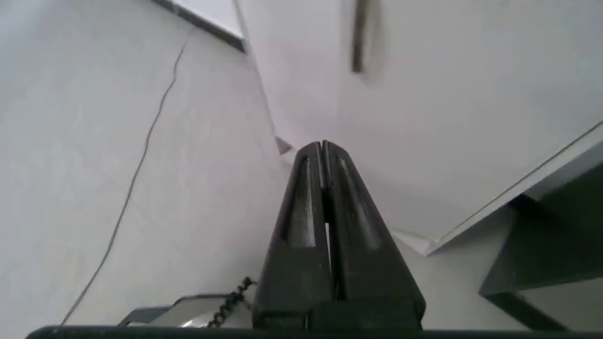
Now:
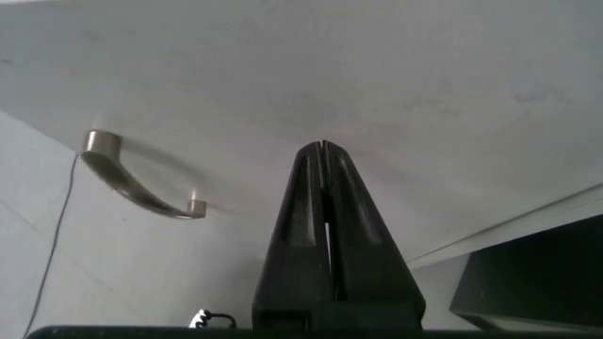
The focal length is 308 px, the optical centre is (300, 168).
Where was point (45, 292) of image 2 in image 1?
[117, 236]
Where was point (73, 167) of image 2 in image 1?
[150, 135]
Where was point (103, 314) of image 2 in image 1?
[163, 261]
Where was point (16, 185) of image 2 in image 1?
[101, 145]
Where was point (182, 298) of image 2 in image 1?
[233, 255]
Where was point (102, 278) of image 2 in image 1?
[165, 230]
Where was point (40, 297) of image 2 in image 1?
[112, 239]
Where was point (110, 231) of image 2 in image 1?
[176, 191]
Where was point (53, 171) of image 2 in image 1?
[132, 137]
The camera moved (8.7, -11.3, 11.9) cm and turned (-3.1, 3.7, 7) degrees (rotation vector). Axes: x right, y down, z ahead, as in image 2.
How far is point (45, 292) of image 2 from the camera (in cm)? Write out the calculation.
In image 1: (117, 236)
Lens distortion: small
Corrected for the turn = (117, 236) rotated by (3.1, -3.7, -7) degrees = (101, 245)
Shift in x = 101 - 45 = 56 px
Pixels from centre = 101 - 300 = -199 px
Depth = (focal length * move right - pixels from centre * move ahead) / shift = (308 * 8.7 - (-199) * 11.9) / 56 = (2679.6 - (-2368.1)) / 56 = 5047.7 / 56 = 90.1 cm
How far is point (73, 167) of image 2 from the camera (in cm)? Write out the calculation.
In image 1: (150, 135)
Lens distortion: small
Corrected for the turn = (150, 135) rotated by (3.1, -3.7, -7) degrees = (120, 137)
Shift in x = 120 - 73 = 47 px
Pixels from centre = 120 - 300 = -180 px
Depth = (focal length * move right - pixels from centre * move ahead) / shift = (308 * 8.7 - (-180) * 11.9) / 47 = (2679.6 - (-2142)) / 47 = 4821.6 / 47 = 102.6 cm
